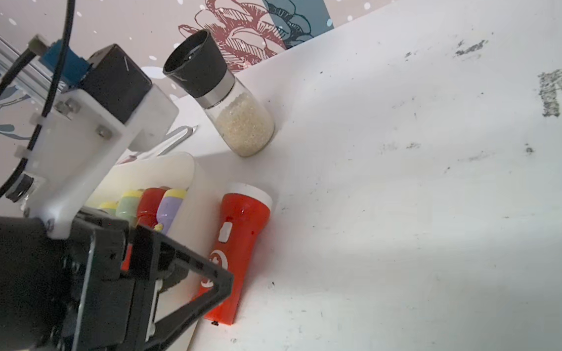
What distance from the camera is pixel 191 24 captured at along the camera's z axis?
59.1 centimetres

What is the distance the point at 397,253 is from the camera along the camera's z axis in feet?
0.793

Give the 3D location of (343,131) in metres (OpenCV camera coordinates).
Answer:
(0.066, -0.042, 0.352)

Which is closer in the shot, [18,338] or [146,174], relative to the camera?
[18,338]

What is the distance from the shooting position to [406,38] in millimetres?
387

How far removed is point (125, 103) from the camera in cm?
17.3

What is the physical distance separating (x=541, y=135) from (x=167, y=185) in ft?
1.178

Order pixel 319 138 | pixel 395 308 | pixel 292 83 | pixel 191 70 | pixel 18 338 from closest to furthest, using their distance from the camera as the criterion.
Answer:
pixel 18 338, pixel 395 308, pixel 191 70, pixel 319 138, pixel 292 83

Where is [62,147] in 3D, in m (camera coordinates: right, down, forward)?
(-0.103, -0.012, 0.161)

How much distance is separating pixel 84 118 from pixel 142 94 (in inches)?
1.18

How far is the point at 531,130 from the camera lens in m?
0.243

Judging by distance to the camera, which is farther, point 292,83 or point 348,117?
point 292,83

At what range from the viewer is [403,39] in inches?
15.36

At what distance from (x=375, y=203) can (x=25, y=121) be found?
0.791 m

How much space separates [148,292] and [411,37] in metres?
0.367

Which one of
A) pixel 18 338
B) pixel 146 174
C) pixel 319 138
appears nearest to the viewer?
pixel 18 338

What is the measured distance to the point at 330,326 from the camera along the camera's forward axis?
23.5 cm

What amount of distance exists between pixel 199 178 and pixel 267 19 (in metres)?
0.344

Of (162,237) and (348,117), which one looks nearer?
(162,237)

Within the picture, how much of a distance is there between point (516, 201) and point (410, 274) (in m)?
0.083

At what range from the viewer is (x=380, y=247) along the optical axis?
0.826 ft

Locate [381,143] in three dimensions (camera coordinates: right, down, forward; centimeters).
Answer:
(9.5, -2.7, 31.3)

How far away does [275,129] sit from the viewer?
42.1 centimetres
